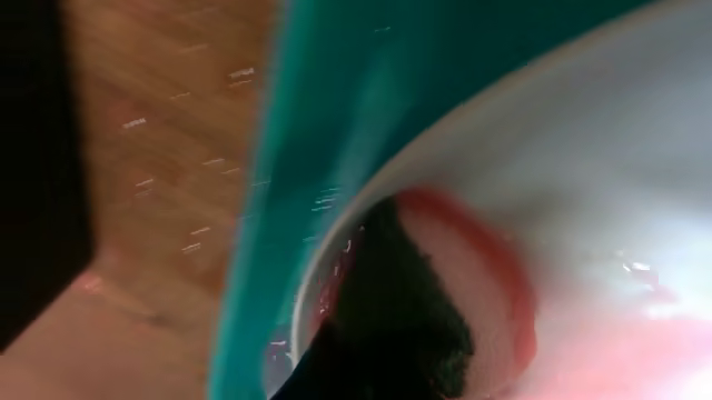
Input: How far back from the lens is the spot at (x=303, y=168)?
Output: About 0.092 meters from the camera.
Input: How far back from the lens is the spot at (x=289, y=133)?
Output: About 0.088 meters from the camera.
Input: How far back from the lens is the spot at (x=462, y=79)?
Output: About 0.074 meters from the camera.
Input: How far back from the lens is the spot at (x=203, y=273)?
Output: About 0.123 meters from the camera.
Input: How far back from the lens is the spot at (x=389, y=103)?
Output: About 0.079 meters from the camera.
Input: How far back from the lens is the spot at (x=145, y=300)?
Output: About 0.142 meters from the camera.
